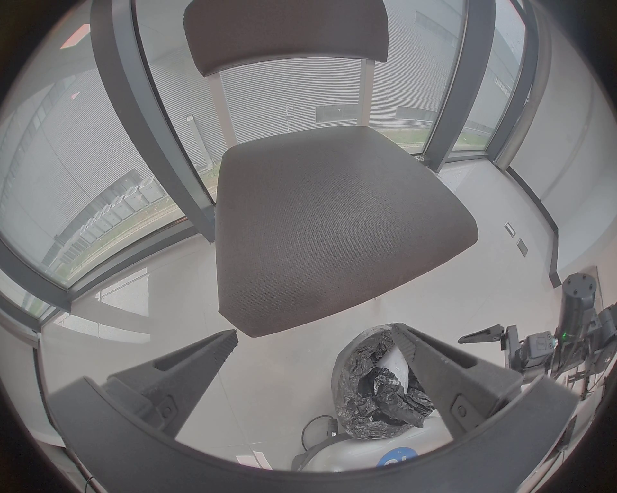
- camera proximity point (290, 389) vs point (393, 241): point (393, 241)
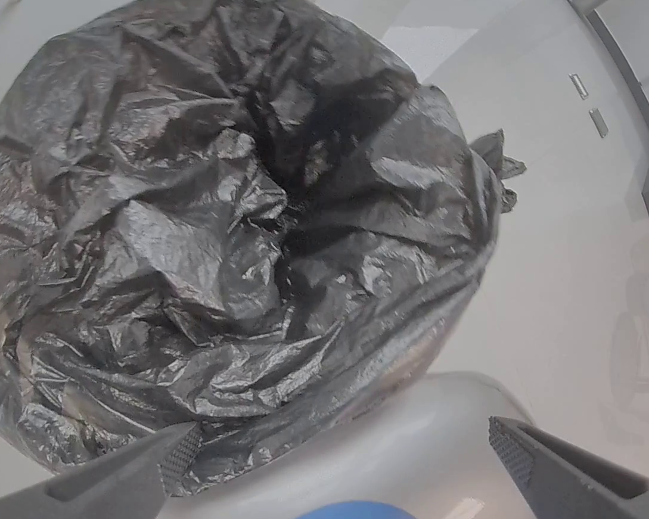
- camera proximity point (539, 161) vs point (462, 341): point (462, 341)
